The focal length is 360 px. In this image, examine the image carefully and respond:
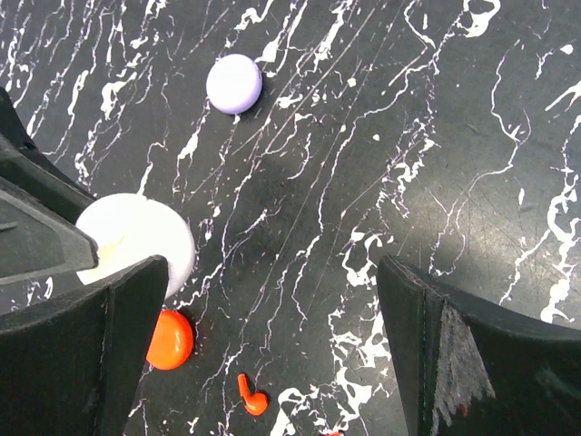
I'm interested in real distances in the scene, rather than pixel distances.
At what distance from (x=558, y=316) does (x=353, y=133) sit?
0.178 metres

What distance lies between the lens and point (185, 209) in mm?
325

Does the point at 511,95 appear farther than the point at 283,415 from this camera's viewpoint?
No

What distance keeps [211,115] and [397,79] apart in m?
0.162

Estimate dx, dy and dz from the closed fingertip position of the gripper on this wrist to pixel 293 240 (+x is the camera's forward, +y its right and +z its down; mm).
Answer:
(133, 10, -2)

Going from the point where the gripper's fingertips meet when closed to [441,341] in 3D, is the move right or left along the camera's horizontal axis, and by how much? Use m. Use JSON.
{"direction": "right", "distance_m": 0.046}

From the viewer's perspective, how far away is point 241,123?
1.013 feet

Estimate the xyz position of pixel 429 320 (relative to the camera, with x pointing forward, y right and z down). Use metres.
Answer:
(0.097, 0.038, 0.027)

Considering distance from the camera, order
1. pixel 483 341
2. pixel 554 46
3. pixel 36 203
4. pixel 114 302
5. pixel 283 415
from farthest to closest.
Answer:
pixel 283 415 → pixel 554 46 → pixel 36 203 → pixel 114 302 → pixel 483 341

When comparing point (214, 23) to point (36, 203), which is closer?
point (36, 203)

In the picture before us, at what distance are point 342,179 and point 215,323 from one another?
6.35 inches

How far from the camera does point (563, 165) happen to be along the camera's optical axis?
217 mm

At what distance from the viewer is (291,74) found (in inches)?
11.55

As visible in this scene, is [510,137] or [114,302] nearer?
[114,302]

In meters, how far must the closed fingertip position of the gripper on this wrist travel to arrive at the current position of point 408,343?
0.062

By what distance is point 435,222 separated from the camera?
0.797 ft

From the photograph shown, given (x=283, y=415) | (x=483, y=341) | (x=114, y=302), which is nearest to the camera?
(x=483, y=341)

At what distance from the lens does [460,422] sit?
82 mm

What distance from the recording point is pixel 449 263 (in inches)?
9.36

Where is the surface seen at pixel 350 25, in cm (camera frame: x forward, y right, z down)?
(27.6, 4.7, -15.2)

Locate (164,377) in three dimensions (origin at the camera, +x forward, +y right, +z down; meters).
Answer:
(0.321, -0.115, 0.141)

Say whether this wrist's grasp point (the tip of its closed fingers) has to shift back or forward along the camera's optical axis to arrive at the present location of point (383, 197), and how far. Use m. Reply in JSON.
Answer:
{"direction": "forward", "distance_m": 0.108}

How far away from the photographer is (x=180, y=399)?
313mm

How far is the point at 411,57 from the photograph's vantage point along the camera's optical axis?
25.7cm

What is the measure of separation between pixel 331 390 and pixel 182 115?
26.9 cm

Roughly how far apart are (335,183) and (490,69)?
5.06 inches

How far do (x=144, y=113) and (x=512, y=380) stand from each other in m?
0.371
